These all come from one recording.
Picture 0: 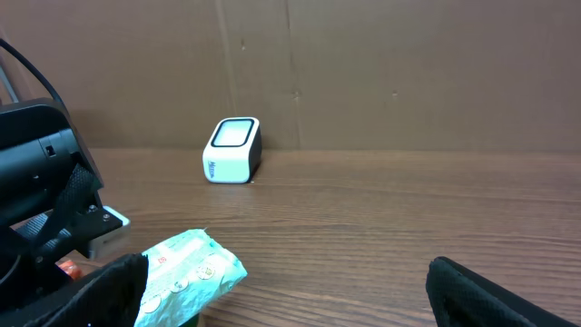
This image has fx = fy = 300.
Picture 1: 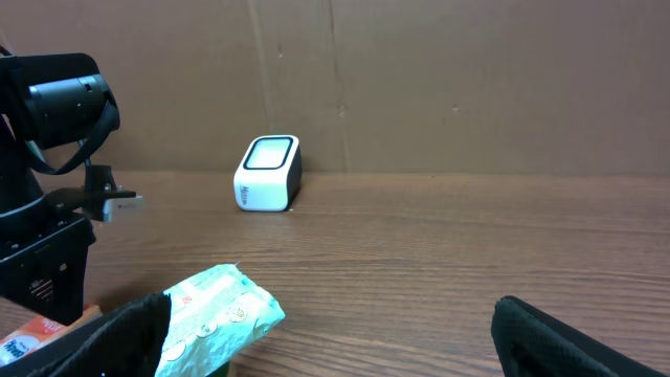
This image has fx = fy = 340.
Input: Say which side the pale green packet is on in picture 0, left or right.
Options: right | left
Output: left
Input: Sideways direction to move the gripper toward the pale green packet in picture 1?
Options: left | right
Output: left
